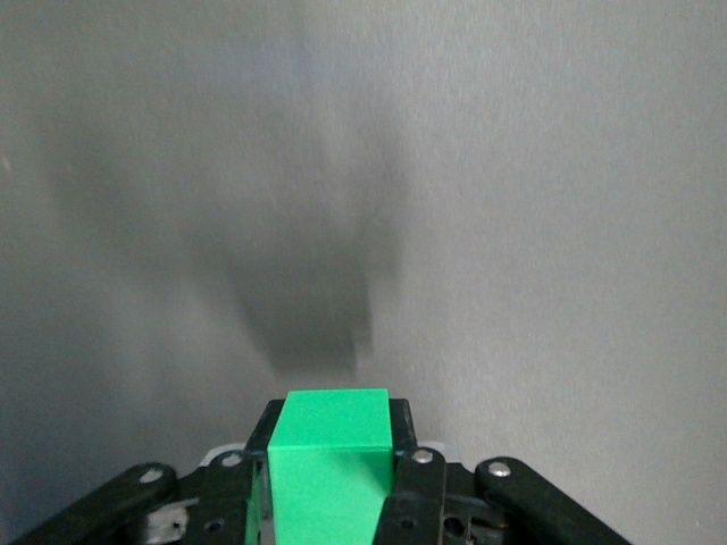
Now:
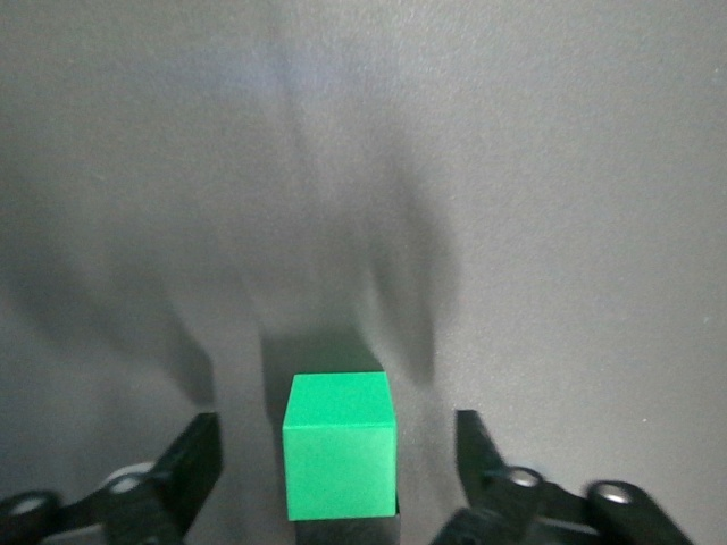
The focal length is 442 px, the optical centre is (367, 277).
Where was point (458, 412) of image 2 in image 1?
on the gripper
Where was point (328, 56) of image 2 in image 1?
[447, 240]
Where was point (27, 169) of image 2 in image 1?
[214, 319]
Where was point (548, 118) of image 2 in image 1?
[620, 286]
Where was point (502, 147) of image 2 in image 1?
[581, 307]
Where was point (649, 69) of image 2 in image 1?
[708, 249]
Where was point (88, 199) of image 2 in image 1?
[255, 340]
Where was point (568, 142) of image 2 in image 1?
[636, 303]
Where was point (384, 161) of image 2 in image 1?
[485, 317]
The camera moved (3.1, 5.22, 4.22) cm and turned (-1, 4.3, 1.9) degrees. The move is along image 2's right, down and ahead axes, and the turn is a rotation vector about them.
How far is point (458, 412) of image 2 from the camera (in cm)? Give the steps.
Same point in image 1: it moves with the camera, so can't triangulate
Estimated depth ≈ 14.8 cm
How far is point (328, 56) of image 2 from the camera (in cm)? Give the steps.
Same point in image 1: (447, 240)
Lens distortion: small
With the camera's turn undone = (447, 240) rotated by (1, -4.3, -1.9) degrees = (412, 231)
Parallax in y = 231 - 56 = 175 px
Pixels from centre = 231 - 277 = -46 px
Depth = (focal length · move down - pixels from centre · move ahead) / parallax = (442 · 5.22 - (-46) · 4.22) / 175 = (2307.24 - (-194.12)) / 175 = 2501.36 / 175 = 14.3 cm
